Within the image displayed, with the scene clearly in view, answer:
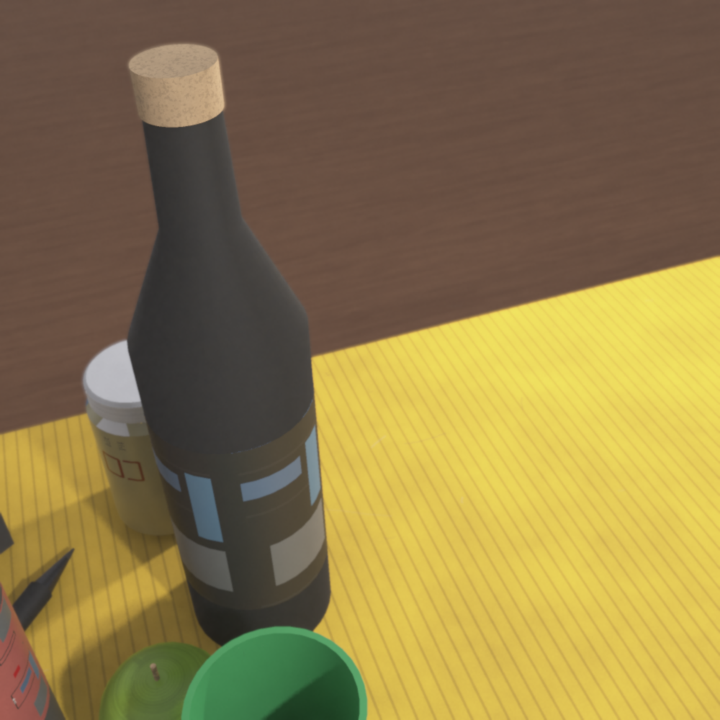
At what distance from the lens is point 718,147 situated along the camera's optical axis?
2.249 metres

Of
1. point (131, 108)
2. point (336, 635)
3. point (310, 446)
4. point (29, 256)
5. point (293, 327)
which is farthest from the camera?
point (131, 108)

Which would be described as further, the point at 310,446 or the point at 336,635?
the point at 336,635

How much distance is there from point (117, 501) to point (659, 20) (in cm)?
292.9

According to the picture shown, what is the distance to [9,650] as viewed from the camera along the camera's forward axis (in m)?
0.364

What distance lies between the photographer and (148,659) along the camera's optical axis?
1.324 ft

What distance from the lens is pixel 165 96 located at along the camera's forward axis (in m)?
0.294

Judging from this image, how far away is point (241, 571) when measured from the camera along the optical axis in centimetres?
42.0

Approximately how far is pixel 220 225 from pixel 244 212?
178.1 cm

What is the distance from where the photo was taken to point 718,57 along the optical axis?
2690 millimetres

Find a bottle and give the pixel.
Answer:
(224, 371)

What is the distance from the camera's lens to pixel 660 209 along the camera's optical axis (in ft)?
6.658

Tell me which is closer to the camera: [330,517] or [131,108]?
[330,517]

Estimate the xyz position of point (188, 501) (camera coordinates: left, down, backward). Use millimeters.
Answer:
(76, 63, -395)

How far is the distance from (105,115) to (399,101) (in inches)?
32.59

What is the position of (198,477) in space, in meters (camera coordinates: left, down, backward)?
(0.069, 0.050, -0.380)

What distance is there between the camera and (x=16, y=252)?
1.971 meters

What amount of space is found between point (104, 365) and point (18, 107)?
235.8 centimetres
